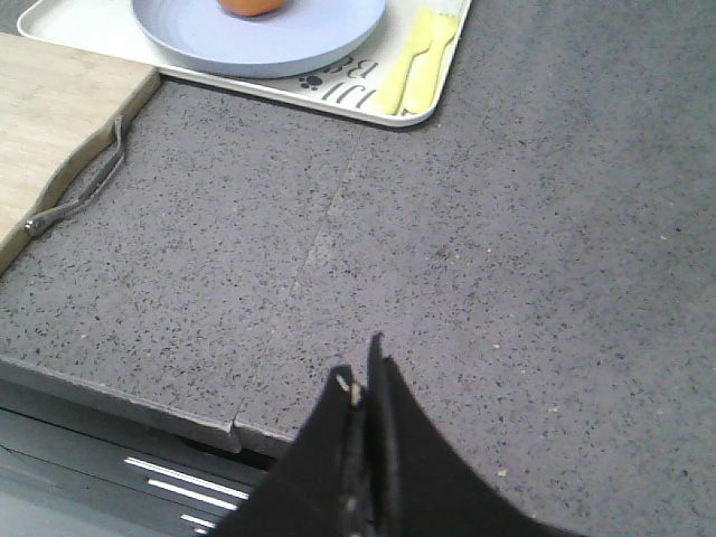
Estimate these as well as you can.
### How far into the scene is pixel (565, 19), counting from the camera? Report lengths in millimeters.
about 546 millimeters

### Please compare pixel (710, 197) and pixel (556, 354) and say which is nearer to the camera.
pixel (556, 354)

### How far does the camera sit from pixel (181, 379)? Report lengths in millimeters.
about 307 millimeters

### Estimate depth: pixel (587, 129). Report lengths in millimeters.
about 449 millimeters

### hey which is further back, pixel (200, 361) or pixel (631, 274)
pixel (631, 274)

### How much distance lies between pixel (565, 19) and pixel (631, 274), point to point? Report lengths in millimeters.
about 307 millimeters

